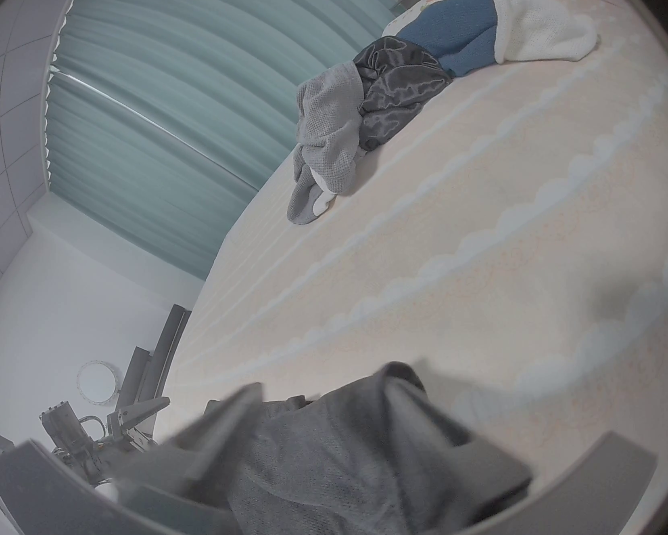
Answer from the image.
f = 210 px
Operator: What's the depth of the spot at pixel column 185, row 275 in this frame?
Robot: Roughly 2284 millimeters
Operator: Looking at this photo, what's the depth of the spot at pixel column 332, row 336?
Robot: Roughly 158 millimeters
Operator: Determine the additional camera distance of the spot at pixel column 197, row 254 over the spot at pixel column 325, row 316.
Robot: Roughly 1916 millimeters
